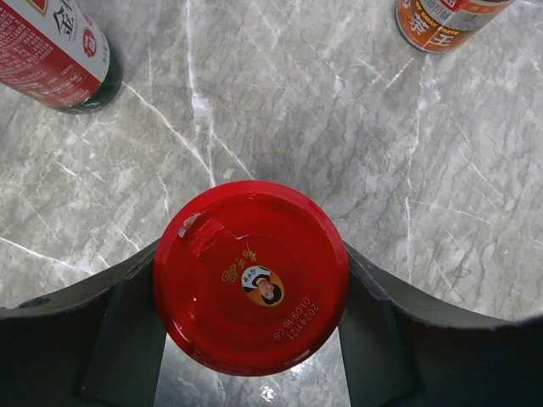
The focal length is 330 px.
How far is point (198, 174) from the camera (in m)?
0.243
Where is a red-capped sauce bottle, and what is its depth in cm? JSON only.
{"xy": [57, 58], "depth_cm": 17.3}
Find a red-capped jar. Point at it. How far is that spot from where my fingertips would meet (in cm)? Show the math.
Where the fingertips would meet: at (257, 245), depth ≈ 14.9 cm
Red-capped jar: at (251, 267), depth ≈ 10.9 cm
Ahead = object depth − fingertip depth = 10.9 − 14.9 = -4.0 cm
Right of the fingertips ≈ 0.0 cm
Down from the fingertips ≈ 0.3 cm
Distance = √(ahead² + right² + down²) = √((-4.0)² + 0.0² + 0.3²) = 4.0 cm
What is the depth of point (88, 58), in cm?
19.3
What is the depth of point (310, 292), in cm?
10.9
